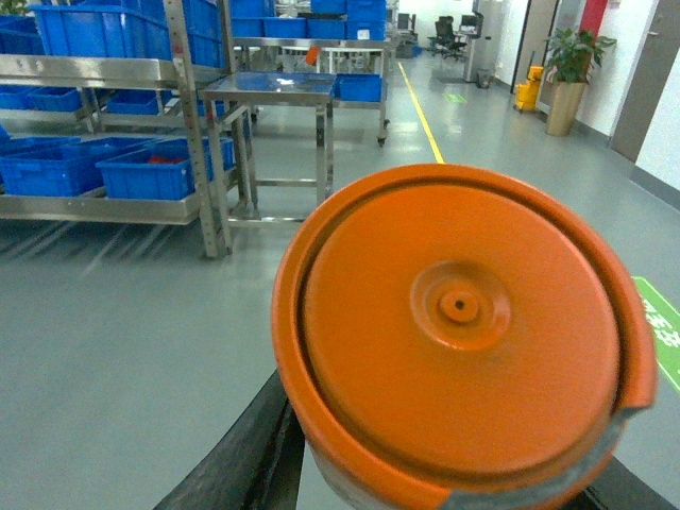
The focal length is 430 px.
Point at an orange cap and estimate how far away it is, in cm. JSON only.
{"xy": [461, 332], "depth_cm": 6.5}
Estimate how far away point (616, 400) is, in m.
0.064
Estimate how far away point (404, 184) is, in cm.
6.7
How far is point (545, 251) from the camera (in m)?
0.064
